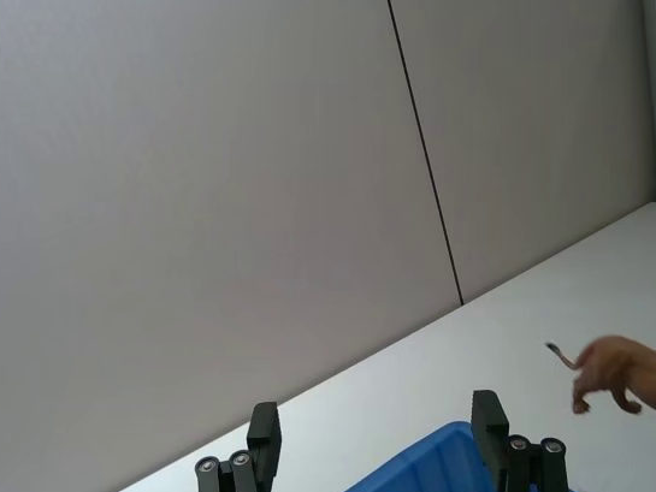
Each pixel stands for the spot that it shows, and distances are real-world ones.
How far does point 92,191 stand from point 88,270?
0.074 meters

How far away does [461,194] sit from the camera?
0.630 meters

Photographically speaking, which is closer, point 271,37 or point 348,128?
point 271,37

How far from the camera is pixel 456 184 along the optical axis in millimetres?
624

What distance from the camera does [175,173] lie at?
1.567 feet

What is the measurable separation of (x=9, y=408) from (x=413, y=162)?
49.5cm

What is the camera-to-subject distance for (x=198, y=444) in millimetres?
520

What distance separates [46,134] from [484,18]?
1.717 feet

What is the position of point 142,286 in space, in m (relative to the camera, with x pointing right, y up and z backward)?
(-0.183, -0.041, -0.477)

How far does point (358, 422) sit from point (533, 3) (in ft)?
1.942

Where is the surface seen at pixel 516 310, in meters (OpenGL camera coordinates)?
(0.240, -0.082, -0.589)

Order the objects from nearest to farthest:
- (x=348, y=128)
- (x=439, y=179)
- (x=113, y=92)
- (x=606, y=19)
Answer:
1. (x=113, y=92)
2. (x=348, y=128)
3. (x=439, y=179)
4. (x=606, y=19)

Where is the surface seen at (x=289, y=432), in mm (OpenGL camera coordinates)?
(-40, -195, -493)

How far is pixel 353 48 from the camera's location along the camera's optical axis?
0.540 meters

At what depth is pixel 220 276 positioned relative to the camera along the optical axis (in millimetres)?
509

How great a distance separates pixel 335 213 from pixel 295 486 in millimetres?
290

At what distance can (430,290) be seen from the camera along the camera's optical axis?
0.628m

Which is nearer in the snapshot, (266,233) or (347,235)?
(266,233)

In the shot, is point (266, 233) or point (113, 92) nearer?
point (113, 92)

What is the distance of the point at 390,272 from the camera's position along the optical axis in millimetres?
599

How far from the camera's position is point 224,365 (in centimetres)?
52.2

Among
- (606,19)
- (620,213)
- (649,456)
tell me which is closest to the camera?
(649,456)

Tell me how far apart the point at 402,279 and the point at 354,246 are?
85 millimetres
